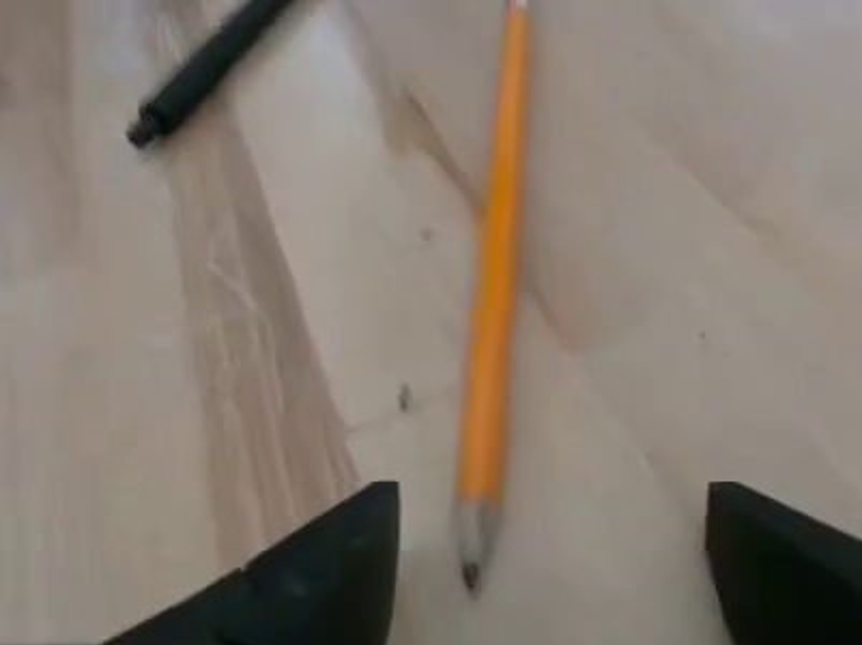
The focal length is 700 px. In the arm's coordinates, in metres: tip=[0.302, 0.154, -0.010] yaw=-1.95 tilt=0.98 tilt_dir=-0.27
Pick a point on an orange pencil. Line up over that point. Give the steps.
Orange pencil: pixel (486, 280)
Spot straight below the gripper: (556, 530)
Gap right in the picture ≈ -0.011 m
Gap up in the picture ≈ 0.056 m
Picture right, in the arm's axes = (cos(yaw), sin(yaw)) = (cos(-1.95), sin(-1.95)) = (-0.370, -0.929)
Picture up, in the arm's axes = (-sin(yaw), cos(yaw)) = (0.929, -0.370)
Move = gap right × picture right + gap up × picture up = -0.011 × (-0.370, -0.929) + 0.056 × (0.929, -0.370) = (0.056, -0.011) m
New position = tip + move = (0.302, 0.154) + (0.056, -0.011) = (0.358, 0.143) m
Length of the move = √(0.056² + (-0.011)²) = 0.057 m
Lined up before moving (within 0.02 m)? 0.057 ≥ 0.02, so no
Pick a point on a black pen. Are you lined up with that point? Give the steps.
Black pen: pixel (207, 69)
Spot straight below the gripper: (556, 530)
Gap right in the picture ≈ -0.094 m
Gap up in the picture ≈ 0.147 m
Picture right, in the arm's axes = (cos(yaw), sin(yaw)) = (cos(-1.95), sin(-1.95)) = (-0.370, -0.929)
Picture up, in the arm's axes = (-sin(yaw), cos(yaw)) = (0.929, -0.370)
Move = gap right × picture right + gap up × picture up = -0.094 × (-0.370, -0.929) + 0.147 × (0.929, -0.370) = (0.171, 0.033) m
New position = tip + move = (0.302, 0.154) + (0.171, 0.033) = (0.473, 0.187) m
Length of the move = √(0.171² + 0.033²) = 0.174 m
Lined up (within 0.02 m)? 0.174 ≥ 0.02, so no
